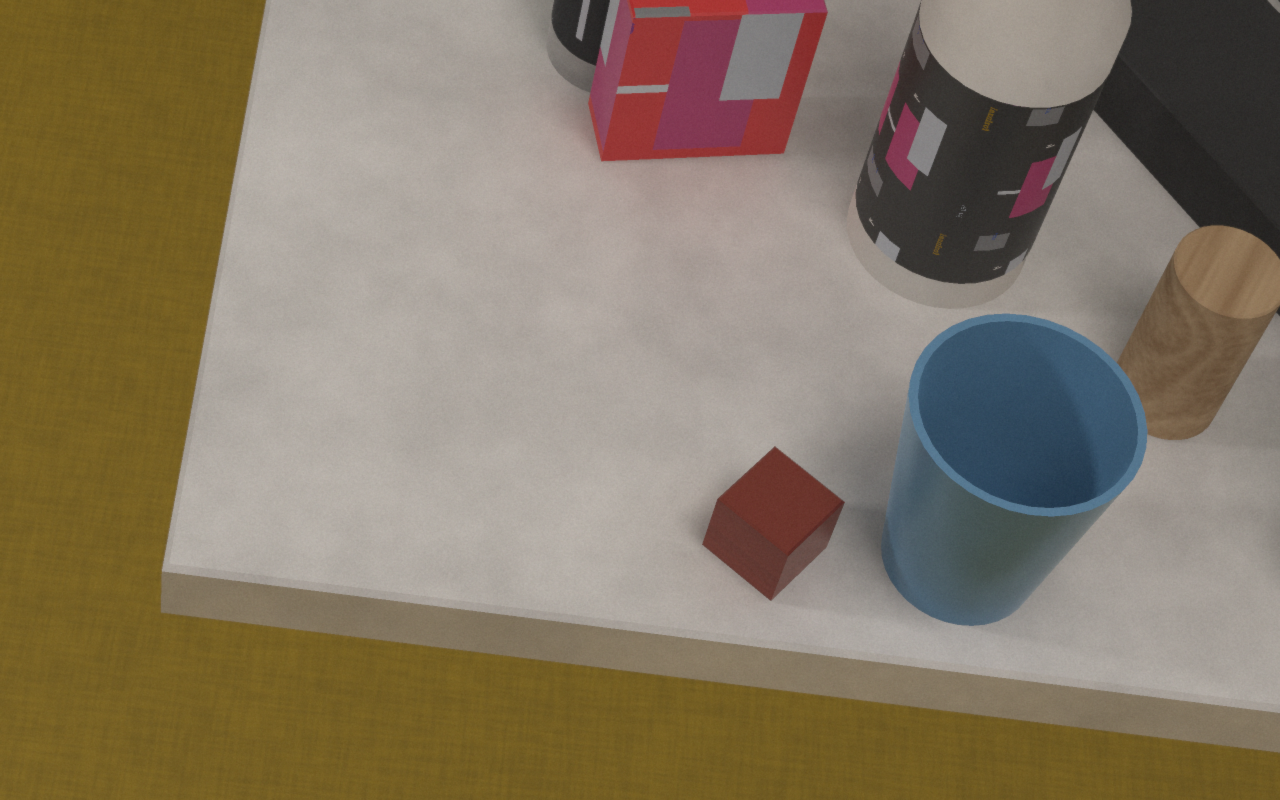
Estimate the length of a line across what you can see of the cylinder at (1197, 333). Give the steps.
True span ~ 3.8 cm
Opposite edges: (1146, 306), (1247, 359)
Apparent span = sqrt((1247 - 1146)**2 + (359 - 306)**2) = 114 px
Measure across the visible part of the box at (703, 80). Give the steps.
True span ~ 7.7 cm
Opposite edges: (593, 80), (806, 80)
Apparent span = 806 - 593 = 213 px
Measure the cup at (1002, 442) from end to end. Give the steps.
True span ~ 10.4 cm
Opposite edges: (887, 573), (1092, 342)
Apparent span = sqrt((1092 - 887)**2 + (573 - 342)**2) = 309 px
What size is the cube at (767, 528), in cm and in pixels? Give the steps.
True span ~ 4.0 cm
Opposite edges: (734, 569), (811, 475)
Apparent span = sqrt((811 - 734)**2 + (569 - 475)**2) = 122 px
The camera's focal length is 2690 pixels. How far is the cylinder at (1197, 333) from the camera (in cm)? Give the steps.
Depth = focal length * true span / apparent span = 2690 * 3.8 / 114 = 89.7 cm
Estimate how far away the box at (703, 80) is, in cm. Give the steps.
Depth = focal length * true span / apparent span = 2690 * 7.7 / 213 = 97.2 cm
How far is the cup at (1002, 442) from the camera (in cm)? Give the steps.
Depth = focal length * true span / apparent span = 2690 * 10.4 / 309 = 90.5 cm
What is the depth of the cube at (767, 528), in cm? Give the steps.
Depth = focal length * true span / apparent span = 2690 * 4.0 / 122 = 88.2 cm
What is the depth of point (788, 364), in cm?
94.3
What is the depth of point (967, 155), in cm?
90.3
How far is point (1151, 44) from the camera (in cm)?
101.5
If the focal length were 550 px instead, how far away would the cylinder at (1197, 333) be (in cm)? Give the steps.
Depth = focal length * true span / apparent span = 550 * 3.8 / 114 = 18.3 cm
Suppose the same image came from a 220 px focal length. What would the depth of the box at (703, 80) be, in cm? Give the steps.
Depth = focal length * true span / apparent span = 220 * 7.7 / 213 = 8.0 cm
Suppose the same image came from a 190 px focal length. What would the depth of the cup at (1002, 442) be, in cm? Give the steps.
Depth = focal length * true span / apparent span = 190 * 10.4 / 309 = 6.4 cm
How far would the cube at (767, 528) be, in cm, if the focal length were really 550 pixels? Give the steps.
Depth = focal length * true span / apparent span = 550 * 4.0 / 122 = 18.0 cm
